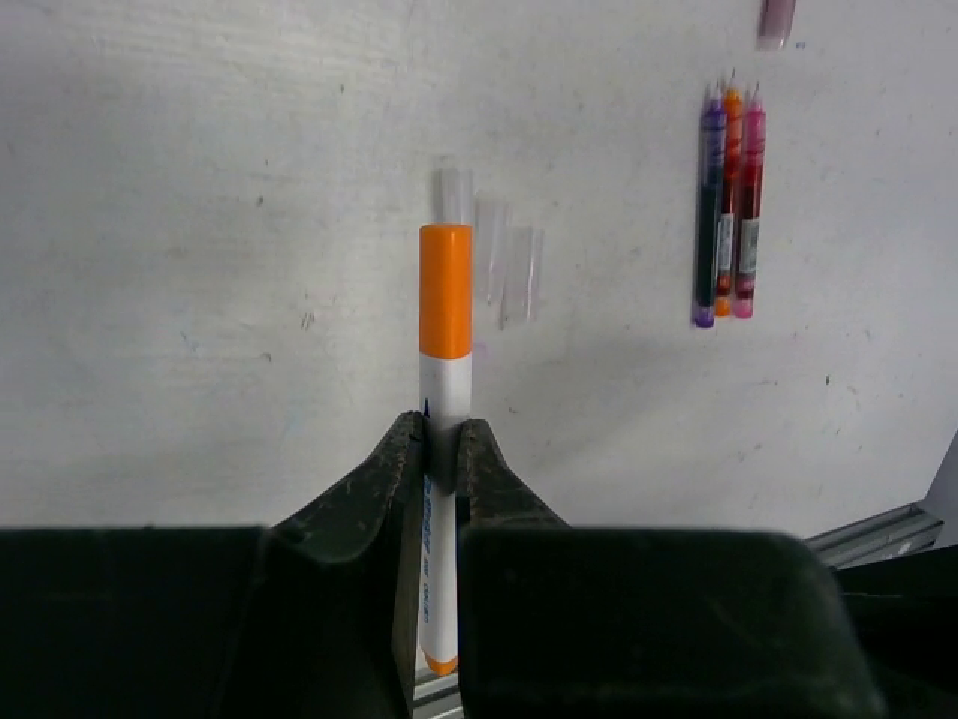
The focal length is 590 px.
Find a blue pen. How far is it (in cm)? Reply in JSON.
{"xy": [713, 116], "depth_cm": 26.8}
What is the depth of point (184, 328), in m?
0.197
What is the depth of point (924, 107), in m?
0.351
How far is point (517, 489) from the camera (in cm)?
9.7
